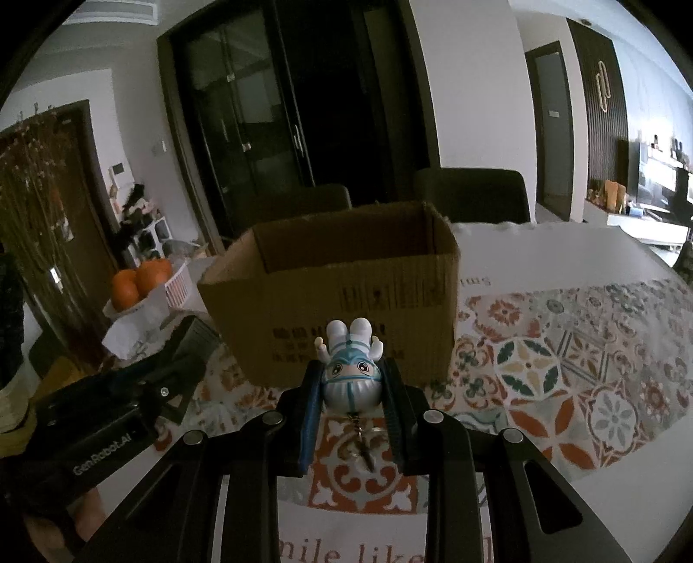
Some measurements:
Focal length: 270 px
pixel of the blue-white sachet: No blue-white sachet in this image
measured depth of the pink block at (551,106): Pink block not visible
